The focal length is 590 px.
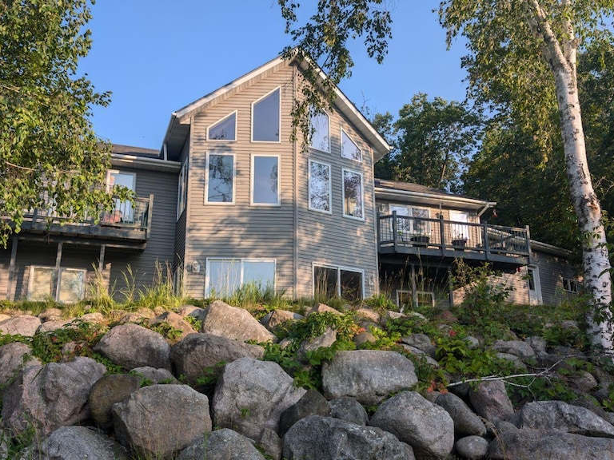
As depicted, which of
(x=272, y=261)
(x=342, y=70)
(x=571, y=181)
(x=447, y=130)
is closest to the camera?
(x=571, y=181)

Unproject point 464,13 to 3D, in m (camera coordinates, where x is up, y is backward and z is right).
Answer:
(4.06, -11.17, 2.95)

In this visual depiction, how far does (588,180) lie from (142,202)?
37.1 ft

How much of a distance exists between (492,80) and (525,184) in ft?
48.6

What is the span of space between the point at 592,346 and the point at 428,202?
12173mm

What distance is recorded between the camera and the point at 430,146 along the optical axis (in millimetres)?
35973

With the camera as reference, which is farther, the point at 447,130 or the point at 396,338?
the point at 447,130

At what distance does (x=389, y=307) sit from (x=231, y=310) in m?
3.28

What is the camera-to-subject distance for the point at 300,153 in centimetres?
1639

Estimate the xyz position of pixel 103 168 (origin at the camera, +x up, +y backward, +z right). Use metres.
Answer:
(1.11, -10.63, -3.70)

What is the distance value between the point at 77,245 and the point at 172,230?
2.69 metres

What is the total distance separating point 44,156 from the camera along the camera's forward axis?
1032 cm

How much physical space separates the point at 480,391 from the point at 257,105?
11444 mm

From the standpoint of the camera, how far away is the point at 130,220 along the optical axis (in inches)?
633

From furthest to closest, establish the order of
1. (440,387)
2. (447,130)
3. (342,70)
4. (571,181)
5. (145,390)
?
(447,130), (342,70), (571,181), (440,387), (145,390)

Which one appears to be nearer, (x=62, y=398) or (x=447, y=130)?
(x=62, y=398)

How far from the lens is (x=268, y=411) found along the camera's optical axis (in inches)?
268

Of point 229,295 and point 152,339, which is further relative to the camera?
point 229,295

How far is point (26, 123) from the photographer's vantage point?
8847mm

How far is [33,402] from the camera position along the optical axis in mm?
6448

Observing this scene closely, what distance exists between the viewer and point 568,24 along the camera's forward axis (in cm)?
1047

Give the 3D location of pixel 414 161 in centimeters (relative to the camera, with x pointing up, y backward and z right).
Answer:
(412, -3594, 647)

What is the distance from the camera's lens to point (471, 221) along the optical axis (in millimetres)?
21724
